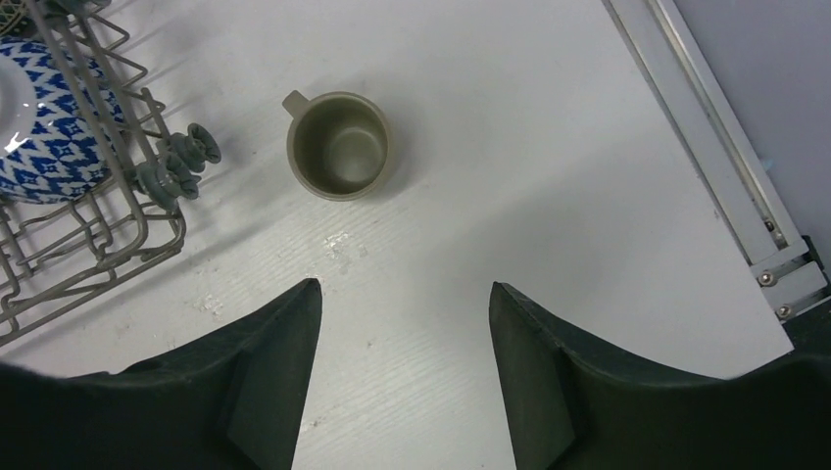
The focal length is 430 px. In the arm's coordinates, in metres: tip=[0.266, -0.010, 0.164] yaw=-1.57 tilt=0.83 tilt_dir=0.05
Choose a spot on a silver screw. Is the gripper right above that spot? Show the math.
Silver screw: at (765, 278)
Spot straight below the gripper: (417, 249)
Offset right in the image ≈ 0.253 m
Offset up in the image ≈ -0.019 m
Image right, in the arm's axes = (cos(yaw), sin(yaw)) = (cos(-1.57), sin(-1.57)) = (0.001, -1.000)
Image up, in the arm's axes = (-sin(yaw), cos(yaw)) = (1.000, 0.001)
Move = offset right × image right + offset up × image up = 0.253 × (0.001, -1.000) + (-0.019) × (1.000, 0.001) = (-0.019, -0.253) m
Goal = tip + move = (0.266, -0.010) + (-0.019, -0.253) = (0.247, -0.263) m
Distance to move = √((-0.019)² + (-0.253)²) = 0.254 m
Lined up (within 0.02 m)? 0.254 ≥ 0.02, so no
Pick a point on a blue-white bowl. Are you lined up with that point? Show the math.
Blue-white bowl: at (53, 166)
Spot straight below the gripper: (417, 249)
Offset right in the image ≈ -0.238 m
Offset up in the image ≈ 0.055 m
Image right, in the arm's axes = (cos(yaw), sin(yaw)) = (cos(-1.57), sin(-1.57)) = (0.001, -1.000)
Image up, in the arm's axes = (-sin(yaw), cos(yaw)) = (1.000, 0.001)
Move = offset right × image right + offset up × image up = -0.238 × (0.001, -1.000) + 0.055 × (1.000, 0.001) = (0.055, 0.238) m
Goal = tip + move = (0.266, -0.010) + (0.055, 0.238) = (0.321, 0.228) m
Distance to move = √(0.055² + 0.238²) = 0.244 m
Lined up (within 0.02 m)? 0.244 ≥ 0.02, so no
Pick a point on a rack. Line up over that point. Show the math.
Rack: at (78, 249)
Spot straight below the gripper: (417, 249)
Offset right in the image ≈ -0.256 m
Offset up in the image ≈ -0.003 m
Image right, in the arm's axes = (cos(yaw), sin(yaw)) = (cos(-1.57), sin(-1.57)) = (0.001, -1.000)
Image up, in the arm's axes = (-sin(yaw), cos(yaw)) = (1.000, 0.001)
Move = offset right × image right + offset up × image up = -0.256 × (0.001, -1.000) + (-0.003) × (1.000, 0.001) = (-0.003, 0.256) m
Goal = tip + move = (0.266, -0.010) + (-0.003, 0.256) = (0.263, 0.246) m
Distance to move = √((-0.003)² + 0.256²) = 0.256 m
Lined up before the move (within 0.02 m)? 0.256 ≥ 0.02, so no
